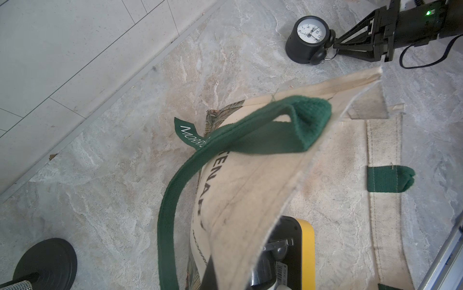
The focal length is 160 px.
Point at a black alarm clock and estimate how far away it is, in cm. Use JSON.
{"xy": [309, 41], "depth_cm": 36.7}
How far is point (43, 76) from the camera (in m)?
0.334
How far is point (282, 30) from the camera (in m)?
0.431
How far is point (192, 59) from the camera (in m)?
0.413
